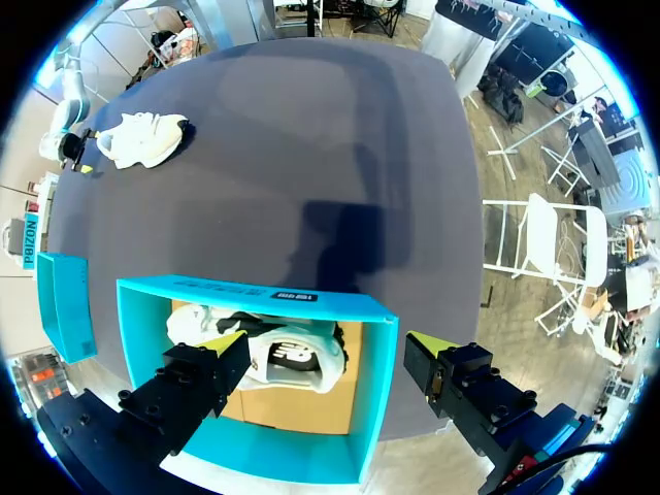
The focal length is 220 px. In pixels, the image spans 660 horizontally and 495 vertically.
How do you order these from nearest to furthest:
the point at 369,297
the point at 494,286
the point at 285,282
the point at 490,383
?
1. the point at 490,383
2. the point at 369,297
3. the point at 285,282
4. the point at 494,286

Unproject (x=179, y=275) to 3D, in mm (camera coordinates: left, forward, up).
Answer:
(272, 331, -42)

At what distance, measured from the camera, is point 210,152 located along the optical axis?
1.149 ft

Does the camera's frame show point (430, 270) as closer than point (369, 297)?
No

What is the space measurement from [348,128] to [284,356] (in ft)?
1.31

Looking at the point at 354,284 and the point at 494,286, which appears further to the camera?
the point at 494,286

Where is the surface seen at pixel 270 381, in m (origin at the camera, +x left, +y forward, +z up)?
(0.072, 0.233, -0.161)

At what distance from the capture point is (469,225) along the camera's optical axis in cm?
35.2

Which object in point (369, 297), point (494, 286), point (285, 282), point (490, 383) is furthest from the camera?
point (494, 286)

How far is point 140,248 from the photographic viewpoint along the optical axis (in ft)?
1.11

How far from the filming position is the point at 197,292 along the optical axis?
22.3 cm

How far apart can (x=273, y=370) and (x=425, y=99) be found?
1.948 feet

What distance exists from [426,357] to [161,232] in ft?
1.53

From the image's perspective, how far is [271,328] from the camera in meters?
0.26

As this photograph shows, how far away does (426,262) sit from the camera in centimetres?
34.6

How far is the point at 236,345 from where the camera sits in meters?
0.09

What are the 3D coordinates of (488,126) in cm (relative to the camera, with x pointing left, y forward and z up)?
(-128.9, 118.0, 101.9)

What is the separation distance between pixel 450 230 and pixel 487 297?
1.16 meters

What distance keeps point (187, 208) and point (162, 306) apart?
0.19 metres

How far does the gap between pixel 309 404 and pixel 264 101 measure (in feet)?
1.95

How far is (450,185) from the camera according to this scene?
0.35 metres

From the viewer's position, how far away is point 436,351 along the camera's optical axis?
80mm
